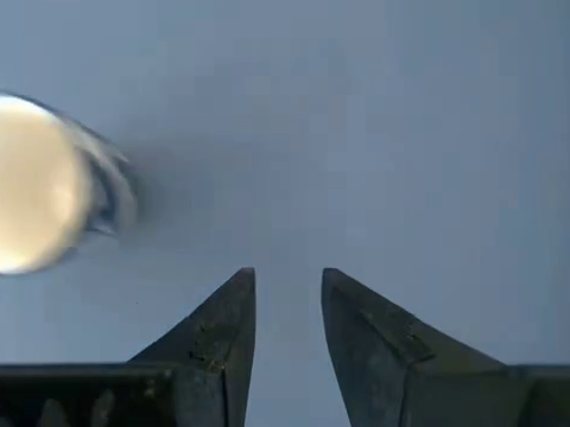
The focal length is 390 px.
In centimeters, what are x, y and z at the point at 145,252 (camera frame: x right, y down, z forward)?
(-10.5, 2.9, 28.1)

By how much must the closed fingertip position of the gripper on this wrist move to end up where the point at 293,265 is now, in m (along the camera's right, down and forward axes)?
(0.005, 0.018, 0.176)

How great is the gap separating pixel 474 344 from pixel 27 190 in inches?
12.02

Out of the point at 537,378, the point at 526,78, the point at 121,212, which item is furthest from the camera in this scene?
the point at 526,78

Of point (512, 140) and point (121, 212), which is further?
point (512, 140)

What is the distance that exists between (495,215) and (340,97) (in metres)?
0.14

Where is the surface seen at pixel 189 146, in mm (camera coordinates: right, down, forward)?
(-71, -50, 281)

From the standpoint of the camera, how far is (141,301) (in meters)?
0.28

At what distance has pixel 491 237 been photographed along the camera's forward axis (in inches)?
11.44

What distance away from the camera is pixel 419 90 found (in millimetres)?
286

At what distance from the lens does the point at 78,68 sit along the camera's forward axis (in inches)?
10.88

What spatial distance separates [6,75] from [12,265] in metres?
0.19

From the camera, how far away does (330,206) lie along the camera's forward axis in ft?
0.94

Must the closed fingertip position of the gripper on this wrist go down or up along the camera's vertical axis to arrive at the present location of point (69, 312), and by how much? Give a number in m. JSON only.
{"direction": "down", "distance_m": 0.056}

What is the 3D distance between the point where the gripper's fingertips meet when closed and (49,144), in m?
0.14

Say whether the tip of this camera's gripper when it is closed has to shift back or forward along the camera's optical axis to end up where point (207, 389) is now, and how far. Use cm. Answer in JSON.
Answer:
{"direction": "back", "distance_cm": 6.3}

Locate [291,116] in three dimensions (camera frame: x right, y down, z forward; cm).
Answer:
(0.4, -7.1, 28.3)

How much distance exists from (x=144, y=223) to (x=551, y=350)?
1.031 feet

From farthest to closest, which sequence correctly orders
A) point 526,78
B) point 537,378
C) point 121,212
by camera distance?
point 526,78 > point 121,212 > point 537,378

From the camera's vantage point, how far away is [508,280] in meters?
0.29

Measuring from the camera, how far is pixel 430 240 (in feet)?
0.95

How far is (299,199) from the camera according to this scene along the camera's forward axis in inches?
11.21

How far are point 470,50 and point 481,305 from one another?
0.609 ft

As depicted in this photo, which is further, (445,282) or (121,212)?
(445,282)

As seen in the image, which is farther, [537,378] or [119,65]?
[119,65]

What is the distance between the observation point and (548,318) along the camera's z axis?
0.962 ft

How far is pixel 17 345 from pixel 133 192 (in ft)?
0.50
